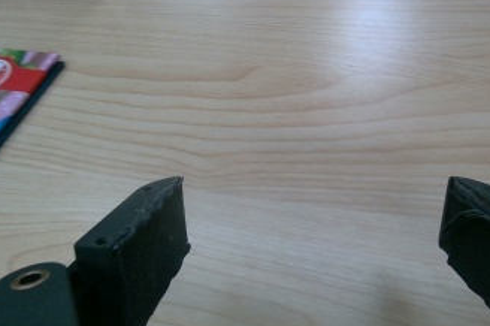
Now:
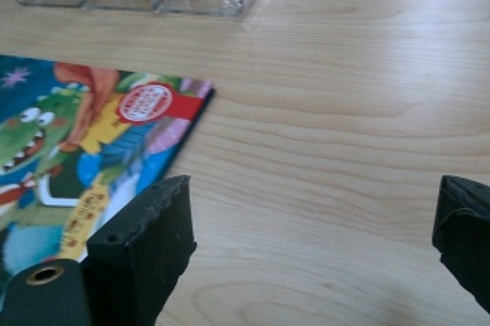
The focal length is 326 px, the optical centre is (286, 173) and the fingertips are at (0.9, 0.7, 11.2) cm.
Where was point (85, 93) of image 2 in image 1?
out of view
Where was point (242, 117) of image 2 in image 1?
[88, 88]
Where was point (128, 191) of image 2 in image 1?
out of view
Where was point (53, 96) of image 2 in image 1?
out of view
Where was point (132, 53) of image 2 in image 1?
out of view
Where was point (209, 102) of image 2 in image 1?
[57, 75]
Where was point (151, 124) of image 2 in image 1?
out of view
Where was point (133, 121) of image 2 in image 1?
out of view
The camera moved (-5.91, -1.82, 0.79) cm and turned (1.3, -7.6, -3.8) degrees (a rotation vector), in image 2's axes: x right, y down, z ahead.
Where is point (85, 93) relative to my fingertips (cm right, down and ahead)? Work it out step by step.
Same point in image 1: out of view, so can't triangulate
Estimated depth ≈ 21.6 cm
Right of the camera = (x - centre x) * depth / focal length = (85 - 286) * 21.6 / 326 = -13.3 cm
Down from the camera = (y - centre y) * depth / focal length = (93 - 173) * 21.6 / 326 = -5.3 cm
Offset = (right, down, depth) - fingertips = (-13.3, -5.3, 21.6) - (0.9, 0.7, 11.2) = (-14.2, -6.0, 10.4) cm
Between the fingers? no
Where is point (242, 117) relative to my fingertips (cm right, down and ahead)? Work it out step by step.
Same point in image 1: (88, 88)
Lens distortion: small
With the camera's turn undone = (88, 88) rotated by (-1.3, 7.6, 3.8) degrees = (149, 91)
Disparity in x = 149 - 242 = -93 px
Pixels from centre = 149 - 286 = -137 px
Depth = (focal length * move right - pixels from centre * move ahead) / disparity = (326 * (-5.91) - (-137) * 0.79) / (-93) = (-1926.66 - (-108.23)) / (-93) = -1818.43 / (-93) = 19.6 cm
Right of the camera = (x - centre x) * depth / focal length = (242 - 286) * 19.6 / 326 = -2.6 cm
Down from the camera = (y - centre y) * depth / focal length = (117 - 173) * 19.6 / 326 = -3.4 cm
Offset = (right, down, depth) - fingertips = (-2.6, -3.4, 19.6) - (0.9, 0.7, 11.2) = (-3.5, -4.1, 8.4) cm
Between the fingers? no
